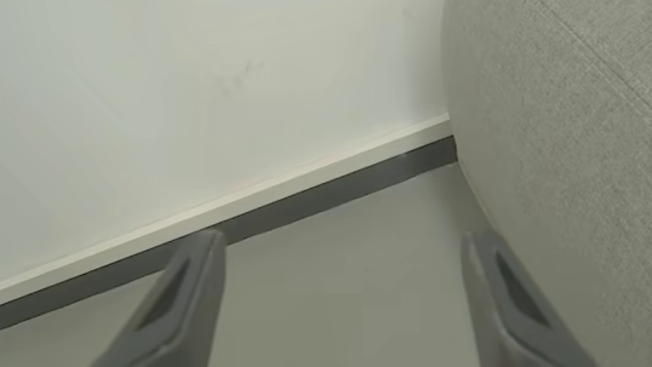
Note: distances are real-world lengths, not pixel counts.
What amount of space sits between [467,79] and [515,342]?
39.3 centimetres

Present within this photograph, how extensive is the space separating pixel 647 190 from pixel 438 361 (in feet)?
1.114

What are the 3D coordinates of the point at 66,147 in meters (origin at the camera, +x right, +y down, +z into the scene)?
(-0.269, -0.037, 0.643)

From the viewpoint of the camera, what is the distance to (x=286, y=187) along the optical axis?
705 mm

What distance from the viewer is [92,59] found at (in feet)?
1.947

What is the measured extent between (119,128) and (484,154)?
38.4 centimetres

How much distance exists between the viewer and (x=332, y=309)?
2.069ft

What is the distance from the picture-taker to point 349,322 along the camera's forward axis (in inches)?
24.09

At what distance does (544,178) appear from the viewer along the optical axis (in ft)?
1.093

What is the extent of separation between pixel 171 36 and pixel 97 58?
7.4 centimetres

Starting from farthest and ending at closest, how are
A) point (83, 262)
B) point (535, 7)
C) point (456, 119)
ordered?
point (83, 262) → point (456, 119) → point (535, 7)

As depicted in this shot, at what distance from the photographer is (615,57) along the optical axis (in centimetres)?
28.7

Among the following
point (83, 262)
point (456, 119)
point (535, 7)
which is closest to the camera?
point (535, 7)

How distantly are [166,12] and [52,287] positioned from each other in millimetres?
381

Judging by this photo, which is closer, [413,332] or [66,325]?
[413,332]

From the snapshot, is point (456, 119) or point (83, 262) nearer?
point (456, 119)

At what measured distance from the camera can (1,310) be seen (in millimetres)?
752

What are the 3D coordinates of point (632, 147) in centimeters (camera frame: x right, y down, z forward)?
(13.9, -1.7, 26.2)

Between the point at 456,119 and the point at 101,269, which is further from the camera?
the point at 101,269

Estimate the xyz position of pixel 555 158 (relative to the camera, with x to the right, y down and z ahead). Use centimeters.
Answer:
(12.6, -1.4, 32.0)

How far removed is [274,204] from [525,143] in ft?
1.363

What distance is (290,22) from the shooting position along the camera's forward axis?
60.2cm

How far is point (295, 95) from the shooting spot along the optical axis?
64.6cm
